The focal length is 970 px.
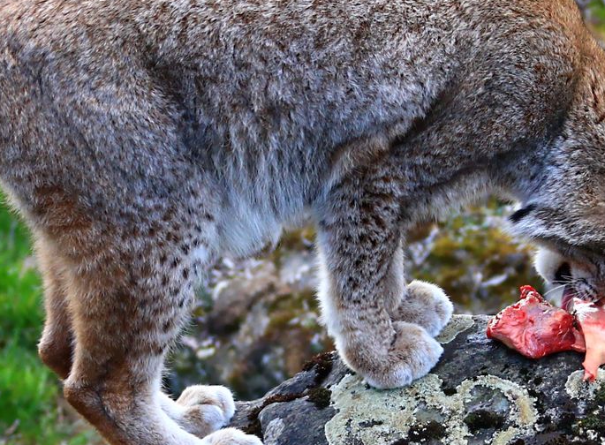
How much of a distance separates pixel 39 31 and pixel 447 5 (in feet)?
5.75

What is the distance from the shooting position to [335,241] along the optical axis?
170 inches

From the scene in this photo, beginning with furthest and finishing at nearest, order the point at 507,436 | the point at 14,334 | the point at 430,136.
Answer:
the point at 14,334 → the point at 430,136 → the point at 507,436

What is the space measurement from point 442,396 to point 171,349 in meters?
1.17

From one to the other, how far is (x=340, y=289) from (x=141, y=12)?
147 centimetres

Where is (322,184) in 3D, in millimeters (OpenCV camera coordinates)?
(92, -171, 4386)

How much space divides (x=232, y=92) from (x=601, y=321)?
5.86 feet

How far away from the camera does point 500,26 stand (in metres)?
4.25

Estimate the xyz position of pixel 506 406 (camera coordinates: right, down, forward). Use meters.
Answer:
(0.78, 0.70, 3.69)

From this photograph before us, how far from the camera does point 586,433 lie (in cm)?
346

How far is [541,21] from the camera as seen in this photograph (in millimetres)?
4306

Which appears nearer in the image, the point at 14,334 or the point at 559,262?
the point at 559,262

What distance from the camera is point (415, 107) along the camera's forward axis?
4212mm

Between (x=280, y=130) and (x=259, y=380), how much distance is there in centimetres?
252

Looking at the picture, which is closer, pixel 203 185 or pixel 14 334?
pixel 203 185

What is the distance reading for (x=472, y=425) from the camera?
145 inches

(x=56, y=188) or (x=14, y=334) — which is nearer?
(x=56, y=188)

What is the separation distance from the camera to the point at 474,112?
4208 millimetres

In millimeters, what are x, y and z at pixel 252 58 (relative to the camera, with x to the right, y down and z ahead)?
(-212, -689, 4052)

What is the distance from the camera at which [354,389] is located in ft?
13.8

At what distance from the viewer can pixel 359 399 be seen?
4.11 m

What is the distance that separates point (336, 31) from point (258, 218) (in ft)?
3.01

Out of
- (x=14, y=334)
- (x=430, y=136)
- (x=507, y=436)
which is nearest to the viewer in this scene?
(x=507, y=436)
